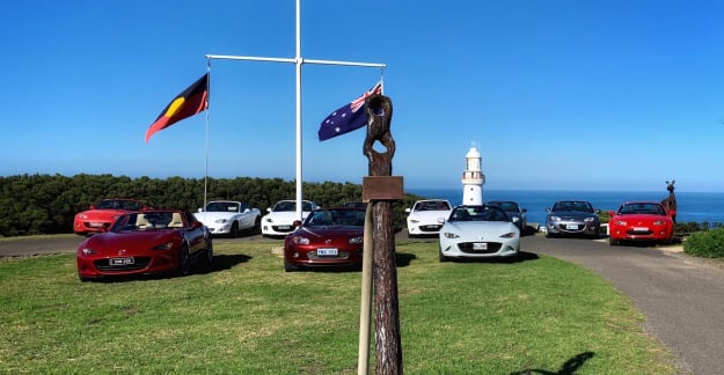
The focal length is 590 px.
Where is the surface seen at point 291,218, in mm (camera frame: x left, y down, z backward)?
(2529, 1099, -21094)

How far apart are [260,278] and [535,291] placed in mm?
5031

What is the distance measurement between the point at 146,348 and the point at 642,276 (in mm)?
9153

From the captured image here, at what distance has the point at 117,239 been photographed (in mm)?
11109

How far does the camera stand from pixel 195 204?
2936 centimetres

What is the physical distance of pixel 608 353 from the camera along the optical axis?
5.66 meters

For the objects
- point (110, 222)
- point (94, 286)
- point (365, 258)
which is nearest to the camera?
point (365, 258)

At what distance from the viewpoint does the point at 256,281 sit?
35.0ft

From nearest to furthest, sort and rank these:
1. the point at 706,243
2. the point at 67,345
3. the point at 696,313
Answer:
1. the point at 67,345
2. the point at 696,313
3. the point at 706,243

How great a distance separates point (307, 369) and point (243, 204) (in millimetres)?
19530

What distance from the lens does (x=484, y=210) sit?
15078 mm

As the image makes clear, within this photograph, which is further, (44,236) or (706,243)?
(44,236)

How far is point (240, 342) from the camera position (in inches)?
245

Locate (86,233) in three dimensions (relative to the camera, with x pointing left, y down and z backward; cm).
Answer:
(1021, 169, -2183)

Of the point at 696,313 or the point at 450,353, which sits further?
the point at 696,313

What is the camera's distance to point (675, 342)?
243 inches

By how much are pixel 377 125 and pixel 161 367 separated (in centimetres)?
331

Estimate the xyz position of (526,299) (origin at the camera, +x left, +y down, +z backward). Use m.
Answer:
(-2.36, 1.61, -8.47)

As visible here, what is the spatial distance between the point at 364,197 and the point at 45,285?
9.14 m

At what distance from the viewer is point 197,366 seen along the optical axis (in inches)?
210

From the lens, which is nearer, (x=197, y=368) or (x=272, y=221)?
(x=197, y=368)

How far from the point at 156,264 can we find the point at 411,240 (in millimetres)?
11219

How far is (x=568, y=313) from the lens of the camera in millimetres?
7500
